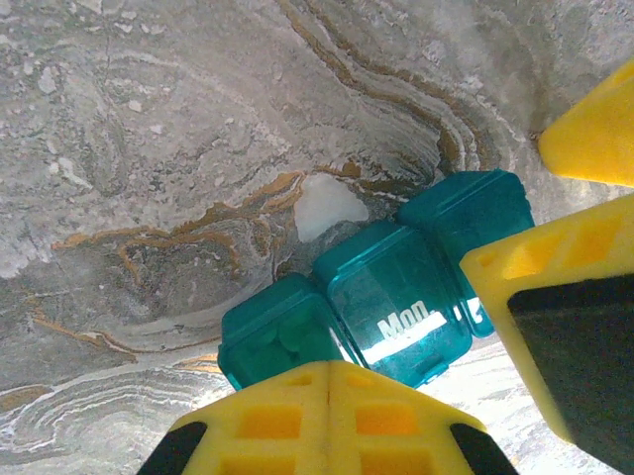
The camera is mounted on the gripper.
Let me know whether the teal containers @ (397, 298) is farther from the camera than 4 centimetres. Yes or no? Yes.
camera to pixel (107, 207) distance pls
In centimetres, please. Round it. 9 centimetres.
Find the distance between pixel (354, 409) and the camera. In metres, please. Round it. 0.07 metres.
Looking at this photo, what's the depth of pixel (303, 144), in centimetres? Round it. 10 centimetres.
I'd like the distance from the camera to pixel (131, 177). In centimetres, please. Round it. 9 centimetres.
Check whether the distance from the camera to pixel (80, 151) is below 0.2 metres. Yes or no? Yes.
